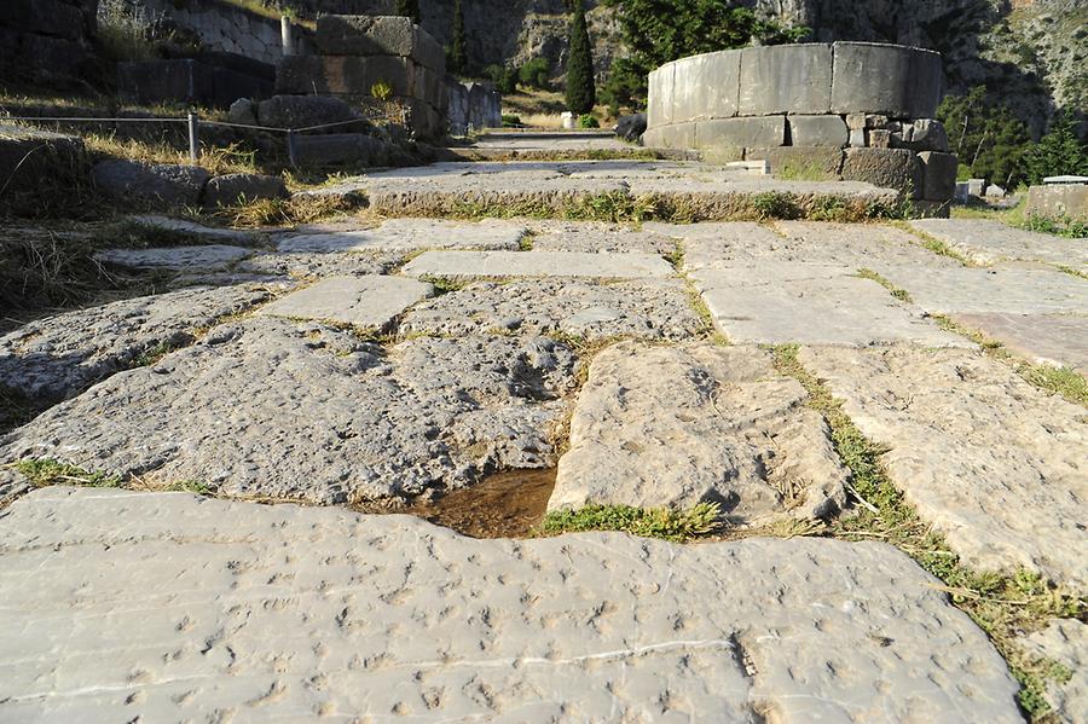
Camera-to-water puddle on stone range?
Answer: 2.28 m.
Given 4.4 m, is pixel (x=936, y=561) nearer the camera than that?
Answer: Yep.
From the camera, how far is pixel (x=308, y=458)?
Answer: Estimated at 2.33 m.
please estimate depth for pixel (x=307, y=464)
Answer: I'd say 2.32 m.
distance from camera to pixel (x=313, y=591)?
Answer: Close to 2.04 m.
